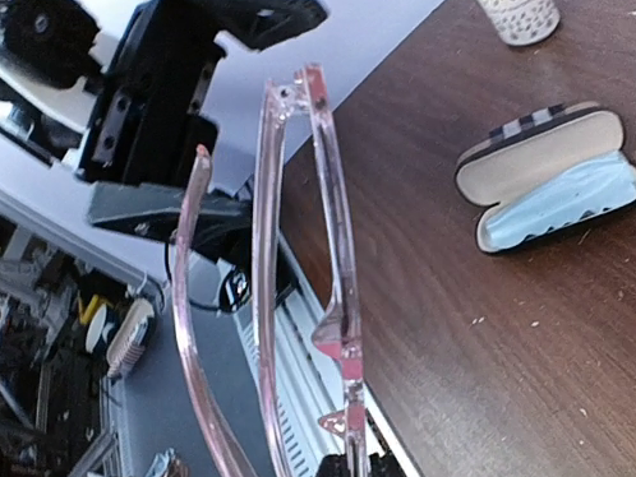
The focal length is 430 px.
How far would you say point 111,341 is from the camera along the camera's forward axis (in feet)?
2.729

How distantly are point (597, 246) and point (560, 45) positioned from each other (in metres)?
0.283

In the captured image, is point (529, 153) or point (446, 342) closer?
point (529, 153)

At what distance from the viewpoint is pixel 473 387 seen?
1.087 ft

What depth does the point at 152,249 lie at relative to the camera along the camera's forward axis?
790mm

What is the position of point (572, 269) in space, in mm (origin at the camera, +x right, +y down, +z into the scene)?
(211, 26, 316)

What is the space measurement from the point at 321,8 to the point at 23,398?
398.1cm

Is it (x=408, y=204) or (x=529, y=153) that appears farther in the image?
(x=408, y=204)

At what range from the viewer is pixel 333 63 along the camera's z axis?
72.7 centimetres

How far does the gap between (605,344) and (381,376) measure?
0.211 metres

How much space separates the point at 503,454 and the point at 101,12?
761 mm

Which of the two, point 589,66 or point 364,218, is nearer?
point 589,66

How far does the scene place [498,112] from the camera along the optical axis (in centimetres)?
45.7

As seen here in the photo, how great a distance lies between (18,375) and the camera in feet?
10.160

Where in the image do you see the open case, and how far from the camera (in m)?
[552,181], 0.341 m

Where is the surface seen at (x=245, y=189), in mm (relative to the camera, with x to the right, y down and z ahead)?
(-132, -90, 785)

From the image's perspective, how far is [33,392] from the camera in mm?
3056

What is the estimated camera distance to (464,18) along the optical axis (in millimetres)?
596
